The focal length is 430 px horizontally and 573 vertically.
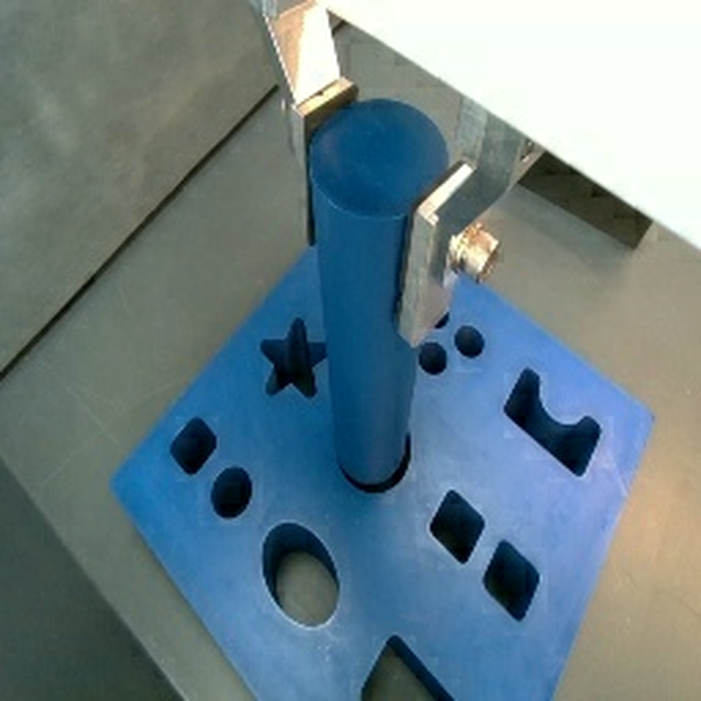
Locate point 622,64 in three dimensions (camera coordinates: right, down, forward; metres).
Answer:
(0.039, -0.030, 0.059)

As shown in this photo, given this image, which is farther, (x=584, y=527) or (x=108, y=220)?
(x=108, y=220)

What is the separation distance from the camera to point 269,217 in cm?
39.3

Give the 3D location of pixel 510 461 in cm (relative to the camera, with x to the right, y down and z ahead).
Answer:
(9.7, 4.6, 24.6)

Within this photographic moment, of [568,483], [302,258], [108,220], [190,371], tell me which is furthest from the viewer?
[108,220]

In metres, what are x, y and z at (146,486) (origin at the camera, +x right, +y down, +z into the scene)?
(-0.111, 0.056, 0.242)

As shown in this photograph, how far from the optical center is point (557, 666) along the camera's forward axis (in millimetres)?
204

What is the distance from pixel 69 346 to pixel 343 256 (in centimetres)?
30.6

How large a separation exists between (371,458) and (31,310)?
296 mm

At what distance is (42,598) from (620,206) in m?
0.463

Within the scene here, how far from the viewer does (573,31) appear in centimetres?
6.3

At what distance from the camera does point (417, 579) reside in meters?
0.221

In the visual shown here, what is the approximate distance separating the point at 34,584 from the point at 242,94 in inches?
14.38

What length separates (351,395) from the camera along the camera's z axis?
0.582ft

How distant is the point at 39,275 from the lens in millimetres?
339

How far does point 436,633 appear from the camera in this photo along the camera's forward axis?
0.691 feet

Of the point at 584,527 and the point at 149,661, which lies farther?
the point at 149,661

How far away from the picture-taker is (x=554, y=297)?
35.4cm

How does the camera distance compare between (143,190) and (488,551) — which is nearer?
(488,551)

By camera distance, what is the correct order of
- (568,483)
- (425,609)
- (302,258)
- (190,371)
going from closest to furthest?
(425,609) → (568,483) → (302,258) → (190,371)

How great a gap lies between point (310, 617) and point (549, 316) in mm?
250

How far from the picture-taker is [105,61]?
0.361 meters

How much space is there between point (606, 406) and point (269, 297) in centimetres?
22.0
